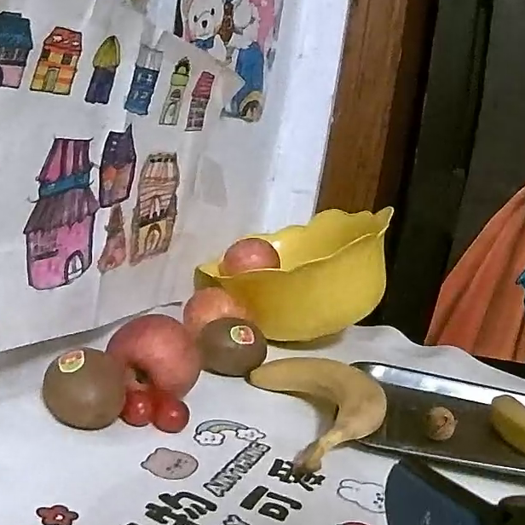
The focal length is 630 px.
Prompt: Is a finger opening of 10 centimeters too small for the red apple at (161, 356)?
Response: No.

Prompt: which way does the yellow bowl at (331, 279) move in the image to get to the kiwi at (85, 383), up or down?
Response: Down.

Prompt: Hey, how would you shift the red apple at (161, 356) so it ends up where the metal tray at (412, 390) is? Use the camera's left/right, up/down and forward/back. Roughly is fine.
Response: 25 centimeters right, 5 centimeters down, 15 centimeters forward.

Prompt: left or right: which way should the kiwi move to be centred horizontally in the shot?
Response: Right.

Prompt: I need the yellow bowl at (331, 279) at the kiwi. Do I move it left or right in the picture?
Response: Left.

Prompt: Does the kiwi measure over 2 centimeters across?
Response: Yes.

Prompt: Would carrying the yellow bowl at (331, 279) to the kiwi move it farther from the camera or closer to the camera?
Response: Closer.

